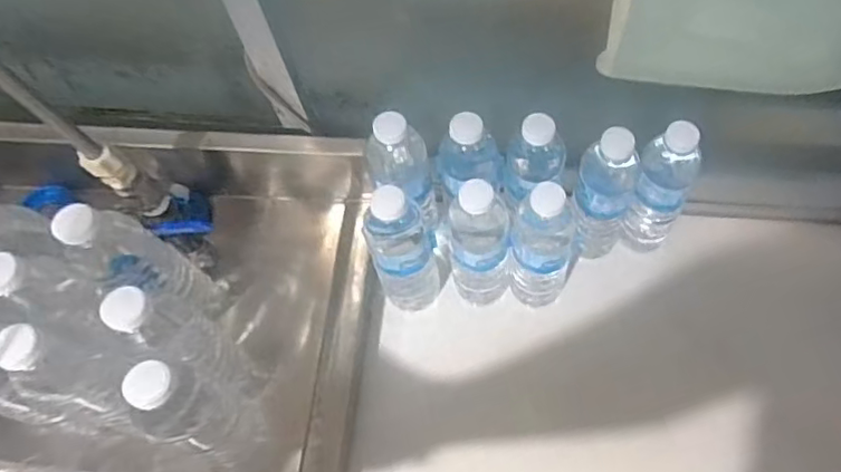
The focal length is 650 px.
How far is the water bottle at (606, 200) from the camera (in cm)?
69.0
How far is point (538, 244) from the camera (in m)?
0.63
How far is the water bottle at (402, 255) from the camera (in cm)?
65.0
